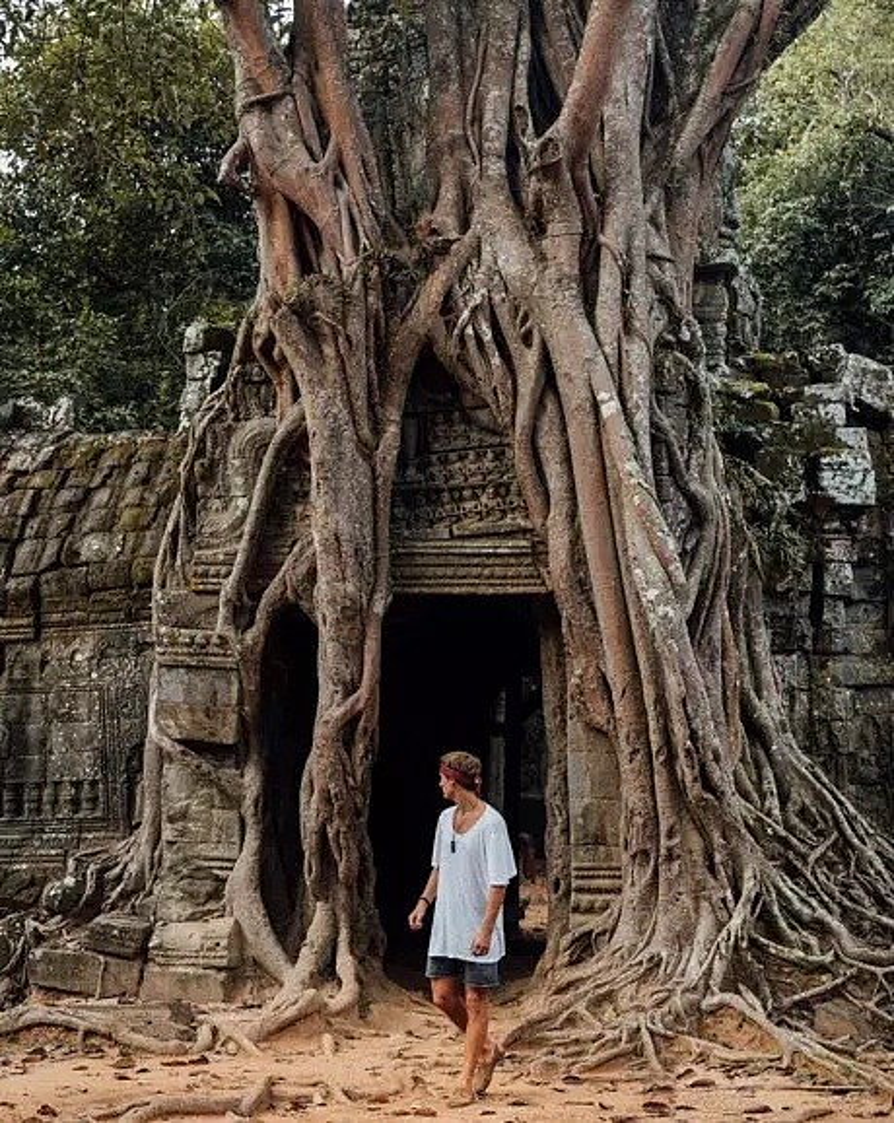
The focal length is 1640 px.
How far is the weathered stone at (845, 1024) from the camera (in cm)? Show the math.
Endpoints: (813, 1028), (872, 1028)
Actual size ≈ 24.2 cm
Size in the image = 872 - 813 = 59 px
Distance from the camera = focal length × actual size / size in the image = 1640 × 24.2 / 59 = 672.7 cm
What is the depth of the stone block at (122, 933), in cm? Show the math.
Endpoints: (83, 936), (151, 936)
Actual size ≈ 33.9 cm
Size in the image = 151 - 83 = 68 px
Distance from the camera = focal length × actual size / size in the image = 1640 × 33.9 / 68 = 817.6 cm
